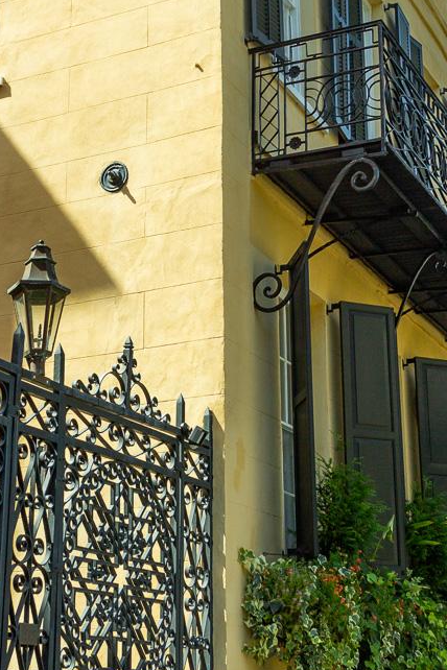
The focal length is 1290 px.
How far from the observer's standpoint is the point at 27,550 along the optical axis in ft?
18.4

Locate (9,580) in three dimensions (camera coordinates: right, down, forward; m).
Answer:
(-0.90, 1.04, 5.45)

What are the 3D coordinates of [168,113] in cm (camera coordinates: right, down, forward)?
(-35, -141, 812)

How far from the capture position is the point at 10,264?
843 centimetres

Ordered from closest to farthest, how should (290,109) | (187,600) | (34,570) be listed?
(34,570), (187,600), (290,109)

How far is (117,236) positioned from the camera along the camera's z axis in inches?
318

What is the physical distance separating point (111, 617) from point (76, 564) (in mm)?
438

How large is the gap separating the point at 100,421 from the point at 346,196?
10.3ft

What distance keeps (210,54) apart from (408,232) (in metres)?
2.37

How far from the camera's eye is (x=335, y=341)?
977cm

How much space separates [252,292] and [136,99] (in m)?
1.48

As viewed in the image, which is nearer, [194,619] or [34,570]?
[34,570]

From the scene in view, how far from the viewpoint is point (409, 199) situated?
8.90 m

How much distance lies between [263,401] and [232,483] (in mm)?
769

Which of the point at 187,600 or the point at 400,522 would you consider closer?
the point at 187,600

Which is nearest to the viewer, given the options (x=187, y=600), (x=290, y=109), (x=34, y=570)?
(x=34, y=570)

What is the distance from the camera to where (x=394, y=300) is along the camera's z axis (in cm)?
1107

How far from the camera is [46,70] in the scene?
8.71 m

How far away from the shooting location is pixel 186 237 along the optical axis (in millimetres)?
7807

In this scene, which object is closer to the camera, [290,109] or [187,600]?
[187,600]

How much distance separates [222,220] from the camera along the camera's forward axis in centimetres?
772

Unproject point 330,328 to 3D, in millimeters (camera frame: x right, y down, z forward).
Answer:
(804, -54, 9747)

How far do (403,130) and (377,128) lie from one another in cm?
190
